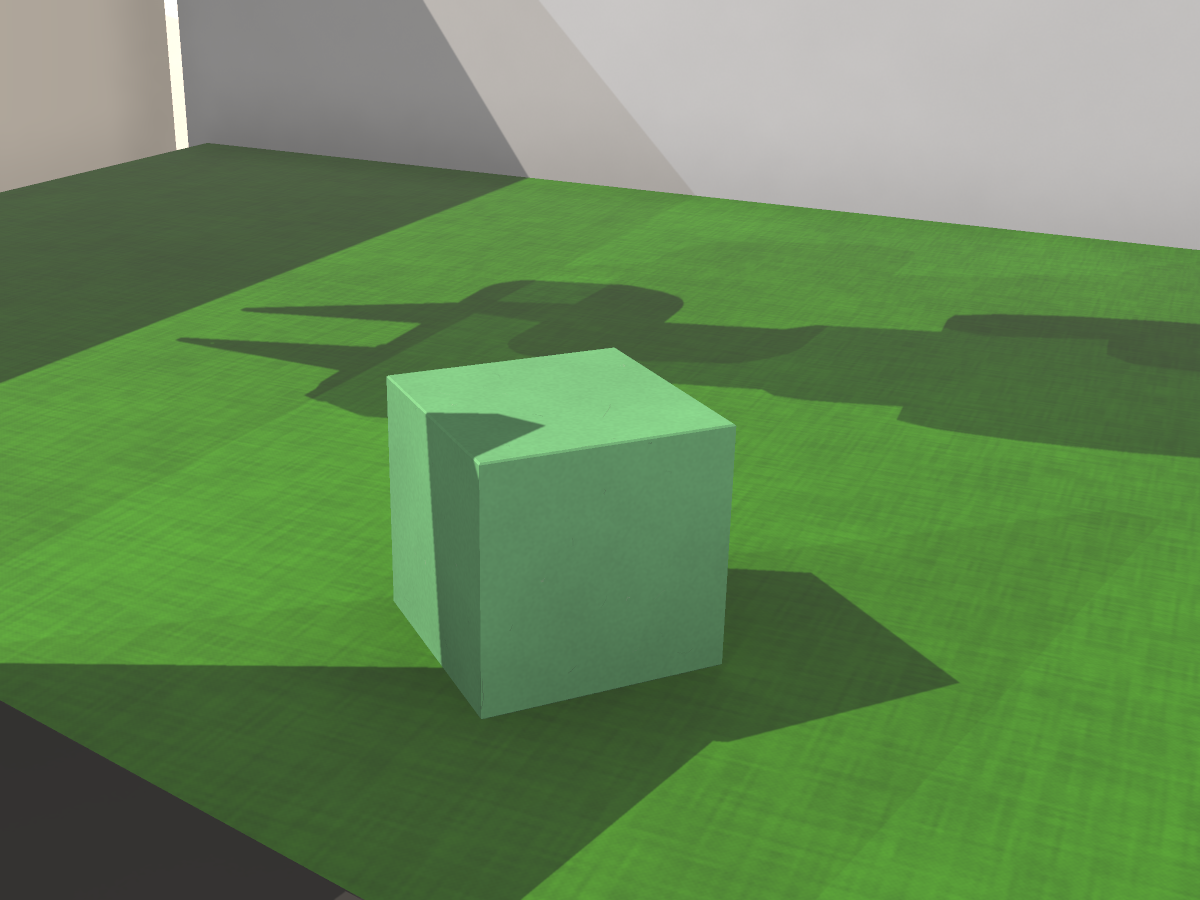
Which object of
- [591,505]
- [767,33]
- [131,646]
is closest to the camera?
[591,505]

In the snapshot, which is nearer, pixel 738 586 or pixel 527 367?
pixel 527 367

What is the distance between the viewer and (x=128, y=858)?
192mm

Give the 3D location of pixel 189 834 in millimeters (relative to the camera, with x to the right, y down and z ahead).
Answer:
(-55, 52, 197)

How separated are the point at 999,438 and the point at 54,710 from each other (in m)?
0.24

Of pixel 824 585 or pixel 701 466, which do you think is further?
pixel 824 585

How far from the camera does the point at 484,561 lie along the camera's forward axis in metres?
0.24

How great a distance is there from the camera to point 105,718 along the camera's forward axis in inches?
9.66

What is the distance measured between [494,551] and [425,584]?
0.03 meters

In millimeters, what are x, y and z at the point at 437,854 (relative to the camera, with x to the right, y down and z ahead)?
(-24, 59, 214)

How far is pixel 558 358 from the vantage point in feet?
0.92

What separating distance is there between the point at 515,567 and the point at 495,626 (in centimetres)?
1.1

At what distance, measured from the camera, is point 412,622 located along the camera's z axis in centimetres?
27.6

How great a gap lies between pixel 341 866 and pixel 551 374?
0.327 ft

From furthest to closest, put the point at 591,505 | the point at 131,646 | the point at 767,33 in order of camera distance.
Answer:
1. the point at 767,33
2. the point at 131,646
3. the point at 591,505

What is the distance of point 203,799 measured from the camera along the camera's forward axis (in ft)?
0.74

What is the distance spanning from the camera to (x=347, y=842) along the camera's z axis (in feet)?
0.71

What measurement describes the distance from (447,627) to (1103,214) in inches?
16.63

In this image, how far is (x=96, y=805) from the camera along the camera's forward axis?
0.665 feet

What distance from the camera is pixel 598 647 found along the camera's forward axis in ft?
0.83

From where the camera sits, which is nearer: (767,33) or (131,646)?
(131,646)

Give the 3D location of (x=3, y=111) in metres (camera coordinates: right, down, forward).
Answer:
(-0.272, -0.154, 0.670)

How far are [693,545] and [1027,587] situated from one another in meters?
0.08
